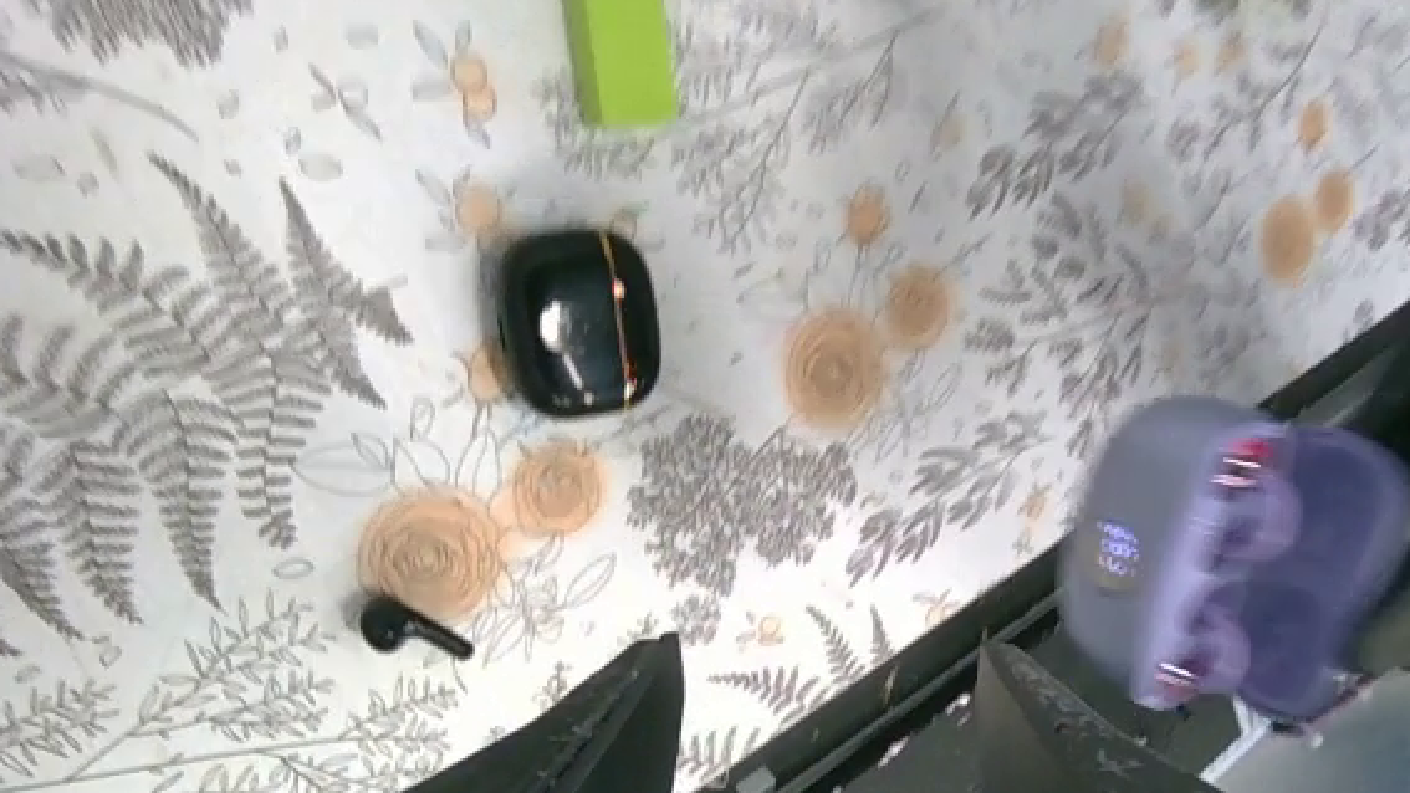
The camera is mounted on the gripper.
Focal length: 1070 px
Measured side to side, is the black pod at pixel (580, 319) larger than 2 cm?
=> Yes
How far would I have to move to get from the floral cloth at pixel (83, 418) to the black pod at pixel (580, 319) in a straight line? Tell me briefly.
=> approx 12.1 cm
